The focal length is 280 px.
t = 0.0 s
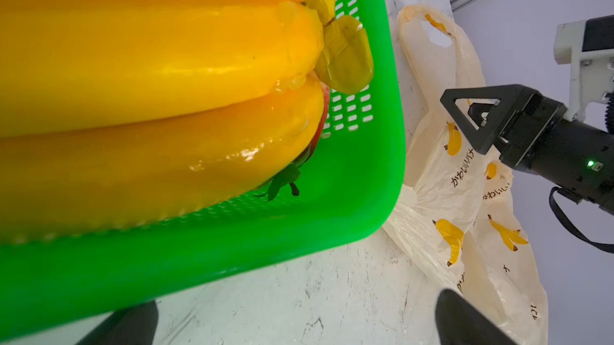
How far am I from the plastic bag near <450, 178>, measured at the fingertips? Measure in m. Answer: 0.284 m
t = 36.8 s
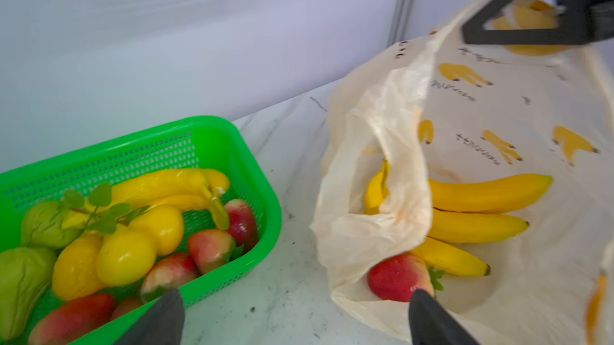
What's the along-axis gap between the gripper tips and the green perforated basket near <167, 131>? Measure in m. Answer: 0.341 m
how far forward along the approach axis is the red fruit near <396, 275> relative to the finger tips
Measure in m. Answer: 0.173 m
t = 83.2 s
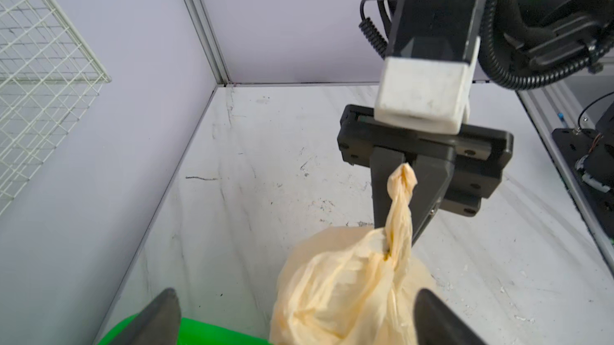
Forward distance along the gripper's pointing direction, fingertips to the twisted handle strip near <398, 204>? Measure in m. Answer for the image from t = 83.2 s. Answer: 0.061 m
